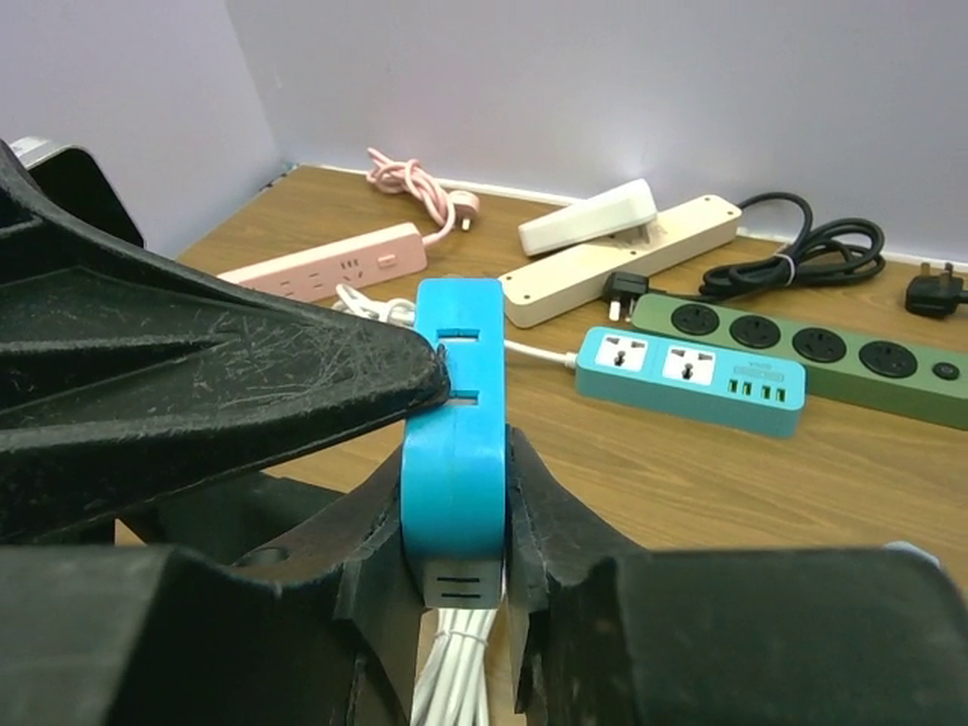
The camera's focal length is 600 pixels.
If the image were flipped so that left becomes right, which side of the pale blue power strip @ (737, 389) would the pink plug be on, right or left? Right.
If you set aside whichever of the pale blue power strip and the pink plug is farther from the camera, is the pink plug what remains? No.
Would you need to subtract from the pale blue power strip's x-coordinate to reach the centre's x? Yes.
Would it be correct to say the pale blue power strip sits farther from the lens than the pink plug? No.
